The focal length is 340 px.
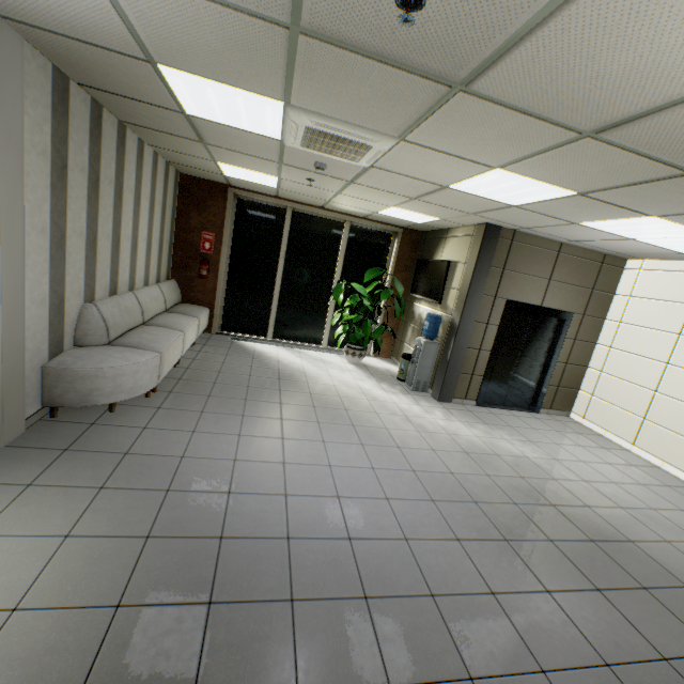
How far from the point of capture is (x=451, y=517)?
10.8 feet

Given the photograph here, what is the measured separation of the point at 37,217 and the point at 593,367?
28.9 ft

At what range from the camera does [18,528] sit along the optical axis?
7.55ft

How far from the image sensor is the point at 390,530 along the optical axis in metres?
2.97

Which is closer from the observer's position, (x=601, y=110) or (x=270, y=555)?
(x=601, y=110)

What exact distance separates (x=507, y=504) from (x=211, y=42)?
4.71m

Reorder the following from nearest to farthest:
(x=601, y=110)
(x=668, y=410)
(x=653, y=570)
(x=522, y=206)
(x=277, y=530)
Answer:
(x=601, y=110) → (x=277, y=530) → (x=653, y=570) → (x=522, y=206) → (x=668, y=410)

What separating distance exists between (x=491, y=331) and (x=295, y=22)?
565cm

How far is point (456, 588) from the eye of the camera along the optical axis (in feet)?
8.30

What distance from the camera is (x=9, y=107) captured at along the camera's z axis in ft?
8.32

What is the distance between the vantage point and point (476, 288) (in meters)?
6.03

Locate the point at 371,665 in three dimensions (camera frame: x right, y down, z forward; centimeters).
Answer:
(17, 182, 192)

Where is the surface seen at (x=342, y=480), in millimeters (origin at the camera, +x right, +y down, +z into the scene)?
(6, 1427, 3525)

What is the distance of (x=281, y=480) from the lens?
3332mm

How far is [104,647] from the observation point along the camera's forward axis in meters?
1.76

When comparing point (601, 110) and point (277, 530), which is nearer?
point (601, 110)

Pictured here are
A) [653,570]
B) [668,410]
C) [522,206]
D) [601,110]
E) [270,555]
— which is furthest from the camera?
[668,410]

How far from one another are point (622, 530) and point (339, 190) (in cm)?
584

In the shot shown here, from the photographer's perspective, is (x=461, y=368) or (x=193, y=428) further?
(x=461, y=368)

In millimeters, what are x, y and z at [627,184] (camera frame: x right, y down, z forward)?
(2511, -1385, 3004)

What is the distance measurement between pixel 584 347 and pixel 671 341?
1355mm

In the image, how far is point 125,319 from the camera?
15.4 feet

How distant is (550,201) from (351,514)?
402 cm
